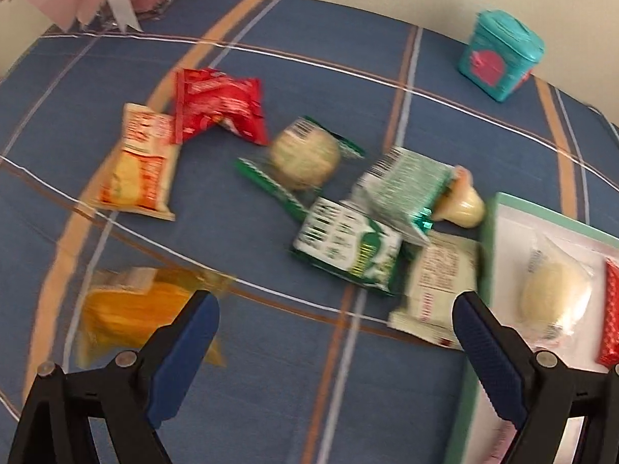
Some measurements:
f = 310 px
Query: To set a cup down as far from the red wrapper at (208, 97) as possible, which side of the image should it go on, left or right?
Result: Right
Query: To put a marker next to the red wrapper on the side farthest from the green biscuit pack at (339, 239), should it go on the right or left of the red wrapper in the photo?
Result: Left
